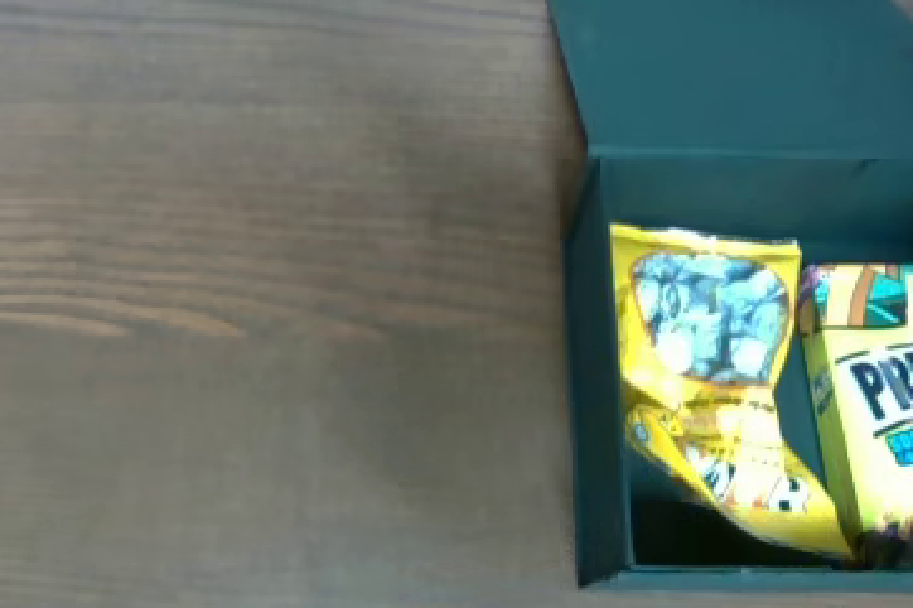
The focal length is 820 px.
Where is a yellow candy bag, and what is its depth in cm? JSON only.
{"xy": [704, 286], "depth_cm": 38.5}
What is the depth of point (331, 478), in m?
0.396
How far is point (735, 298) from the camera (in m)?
0.382
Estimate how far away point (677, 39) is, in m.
0.438
